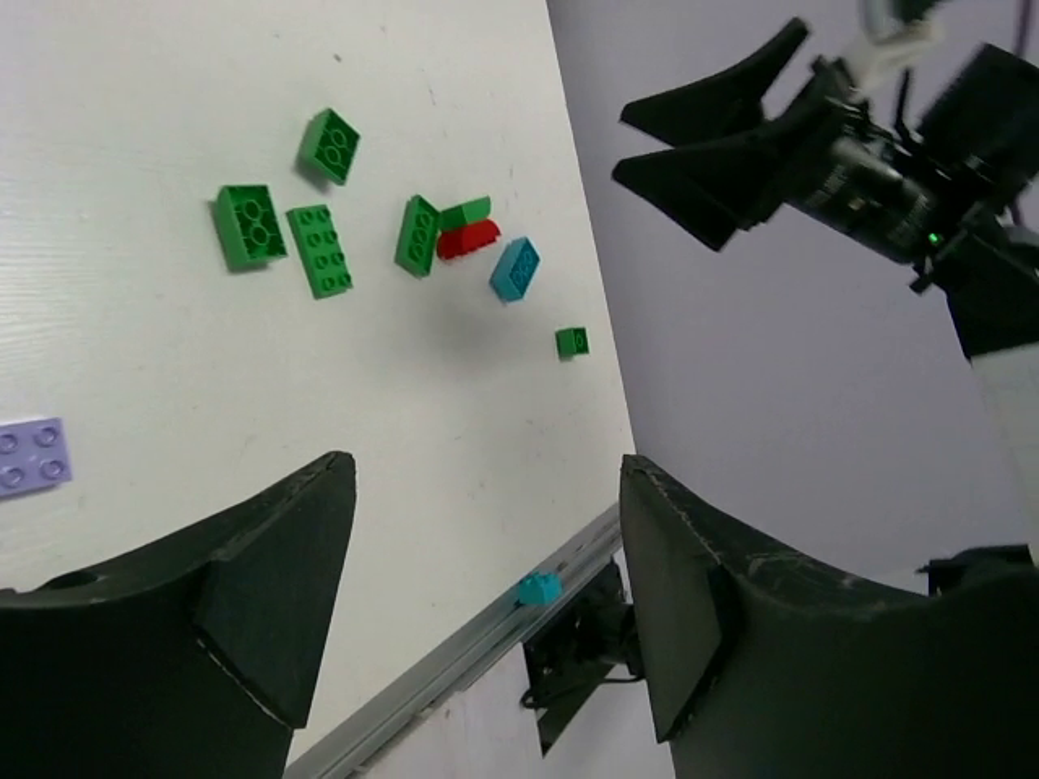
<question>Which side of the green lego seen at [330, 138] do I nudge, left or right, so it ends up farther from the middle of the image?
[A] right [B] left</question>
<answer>A</answer>
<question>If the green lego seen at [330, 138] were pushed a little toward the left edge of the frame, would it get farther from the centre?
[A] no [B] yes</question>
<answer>B</answer>
